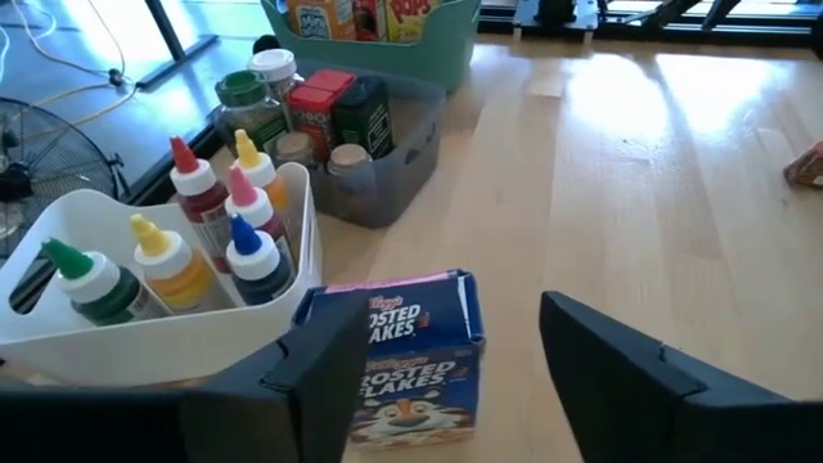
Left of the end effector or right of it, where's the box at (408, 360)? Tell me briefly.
From what I can see, left.

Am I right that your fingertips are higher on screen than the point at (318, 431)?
Yes.

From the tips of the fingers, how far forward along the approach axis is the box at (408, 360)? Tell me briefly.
About 4.9 centimetres, forward only.

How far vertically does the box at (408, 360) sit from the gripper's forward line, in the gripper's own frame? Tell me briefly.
Looks like 5.3 centimetres down.

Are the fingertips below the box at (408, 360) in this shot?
No.

